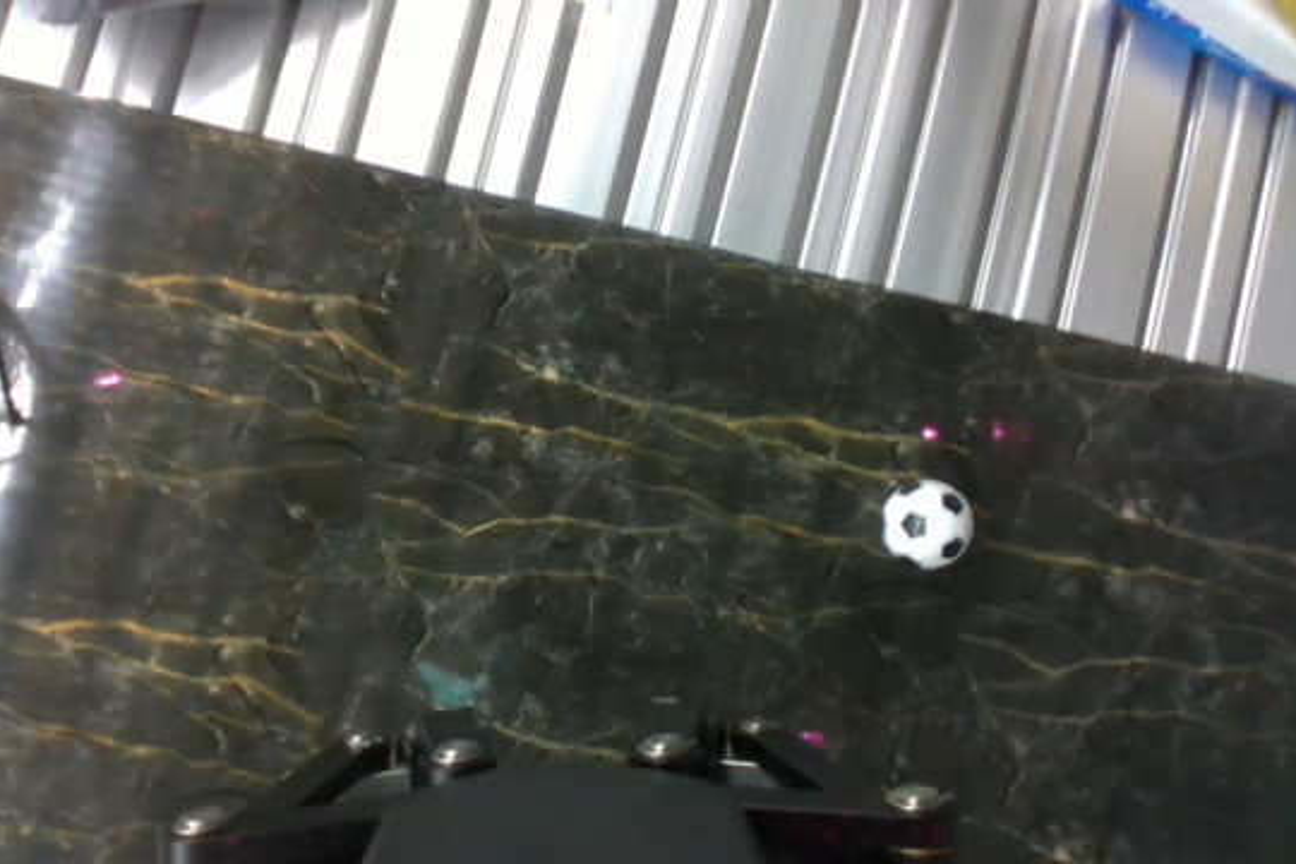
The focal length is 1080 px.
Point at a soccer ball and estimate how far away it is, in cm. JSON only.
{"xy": [927, 514], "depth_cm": 43.4}
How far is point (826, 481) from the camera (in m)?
0.466
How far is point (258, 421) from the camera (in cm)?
45.5
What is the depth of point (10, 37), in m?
0.464
